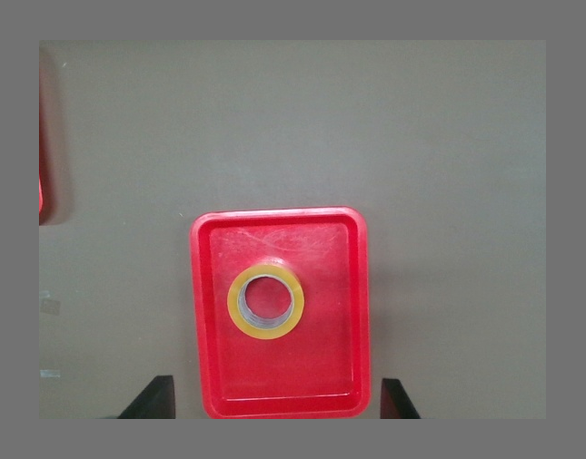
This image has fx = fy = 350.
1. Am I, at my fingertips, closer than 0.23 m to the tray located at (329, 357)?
no
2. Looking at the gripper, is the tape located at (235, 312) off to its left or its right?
left
